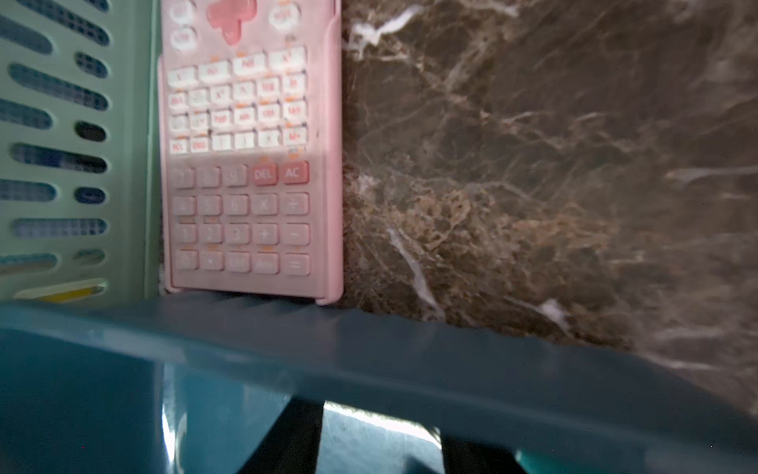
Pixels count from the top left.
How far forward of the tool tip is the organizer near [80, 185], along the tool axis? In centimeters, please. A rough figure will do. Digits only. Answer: 4
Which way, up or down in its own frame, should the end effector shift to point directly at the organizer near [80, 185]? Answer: up
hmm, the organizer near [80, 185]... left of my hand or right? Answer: left
